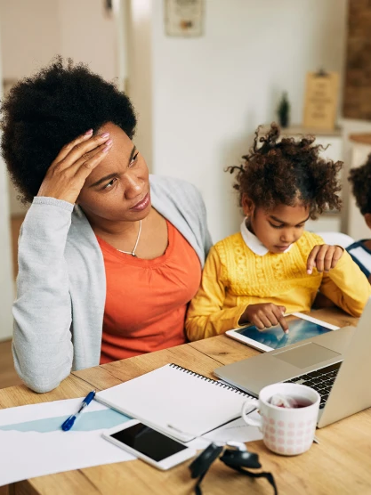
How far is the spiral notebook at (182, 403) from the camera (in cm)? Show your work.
Edges: (95, 397), (250, 398)
True size parallel to the image plane ≈ 26.1 cm
Size in the image = sqrt((250 - 95)^2 + (398 - 397)^2) = 155 px
Focal length ≈ 700 px
Depth = focal length * true size / size in the image = 700 * 26.1 / 155 = 117.9 cm
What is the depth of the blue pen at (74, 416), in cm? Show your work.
Edges: (95, 392), (62, 430)
True size parallel to the image plane ≈ 8.0 cm
Size in the image = sqrt((95 - 62)^2 + (430 - 392)^2) = 50 px
Depth = focal length * true size / size in the image = 700 * 8.0 / 50 = 112.0 cm
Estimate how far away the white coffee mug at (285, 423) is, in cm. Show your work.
Edges: (241, 414), (318, 414)
True size parallel to the image plane ≈ 11.1 cm
Size in the image = 318 - 241 = 77 px
Depth = focal length * true size / size in the image = 700 * 11.1 / 77 = 100.9 cm
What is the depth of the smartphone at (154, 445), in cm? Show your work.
Edges: (102, 433), (195, 453)
True size parallel to the image plane ≈ 14.2 cm
Size in the image = sqrt((195 - 102)^2 + (453 - 433)^2) = 95 px
Depth = focal length * true size / size in the image = 700 * 14.2 / 95 = 104.6 cm
